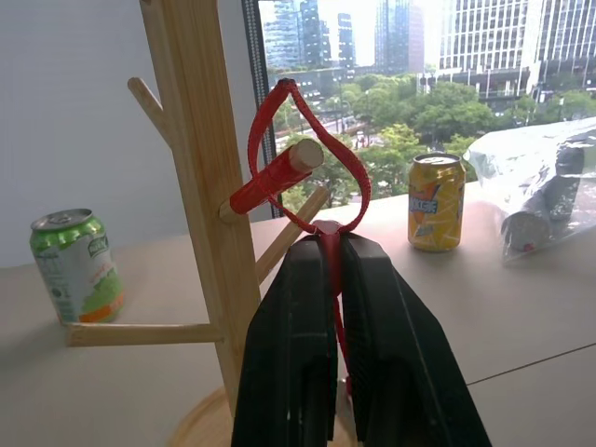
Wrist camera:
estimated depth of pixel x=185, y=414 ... 26 cm.
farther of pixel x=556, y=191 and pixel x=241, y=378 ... Pixel x=556, y=191.
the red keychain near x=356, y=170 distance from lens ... 11 cm.
